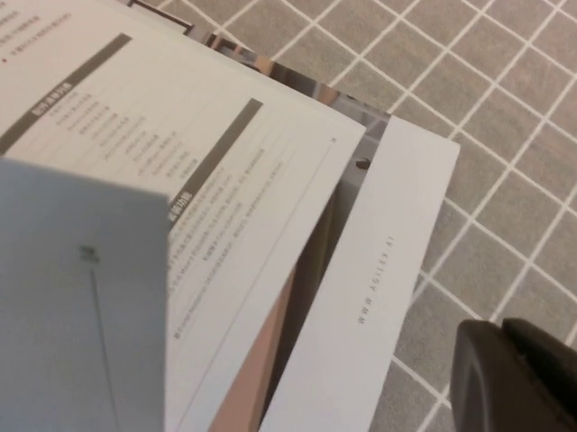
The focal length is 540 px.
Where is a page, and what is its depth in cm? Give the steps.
Position in the image: (329, 387)
Endpoints: (325, 273), (408, 307)
Size in the image = √((408 − 325)² + (307 − 273)²) = 90 px
Actual size ≈ 4.6 cm
Depth = focal length × actual size / size in the image = 540 × 4.6 / 90 = 27.6 cm
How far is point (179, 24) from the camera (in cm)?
35.3
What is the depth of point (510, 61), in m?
0.381
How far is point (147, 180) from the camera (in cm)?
27.4
